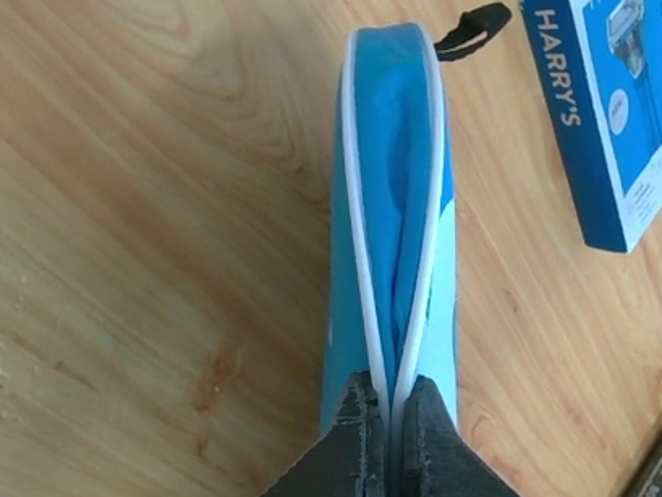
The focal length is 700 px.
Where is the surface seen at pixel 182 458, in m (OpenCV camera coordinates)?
(-0.064, 0.092, 0.304)

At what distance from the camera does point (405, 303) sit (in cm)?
13.7

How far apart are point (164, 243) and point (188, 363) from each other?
0.05 meters

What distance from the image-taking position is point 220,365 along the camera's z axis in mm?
310

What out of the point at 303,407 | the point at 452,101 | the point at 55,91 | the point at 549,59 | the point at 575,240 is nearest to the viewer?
the point at 55,91

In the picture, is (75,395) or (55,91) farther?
(75,395)

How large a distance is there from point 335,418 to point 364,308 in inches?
1.13

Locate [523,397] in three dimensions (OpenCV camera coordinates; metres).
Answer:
(0.135, 0.105, 0.474)

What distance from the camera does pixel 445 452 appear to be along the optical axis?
9.7 cm

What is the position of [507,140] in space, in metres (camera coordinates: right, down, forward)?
(0.105, -0.064, 0.414)

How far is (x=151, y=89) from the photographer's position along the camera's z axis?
27.1 centimetres

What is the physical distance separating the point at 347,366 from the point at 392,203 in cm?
3.5

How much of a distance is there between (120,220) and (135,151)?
26 mm

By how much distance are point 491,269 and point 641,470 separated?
349 mm

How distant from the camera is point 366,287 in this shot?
13.7 cm

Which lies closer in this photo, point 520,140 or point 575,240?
point 520,140

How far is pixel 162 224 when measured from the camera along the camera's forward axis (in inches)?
11.12

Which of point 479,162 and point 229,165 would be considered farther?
point 479,162

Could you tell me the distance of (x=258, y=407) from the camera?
0.33 m

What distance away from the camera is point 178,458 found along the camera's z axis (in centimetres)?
30.3

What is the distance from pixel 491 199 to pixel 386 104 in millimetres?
267

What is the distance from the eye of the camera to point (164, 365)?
292mm

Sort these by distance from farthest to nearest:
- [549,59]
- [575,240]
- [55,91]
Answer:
[575,240] > [549,59] > [55,91]
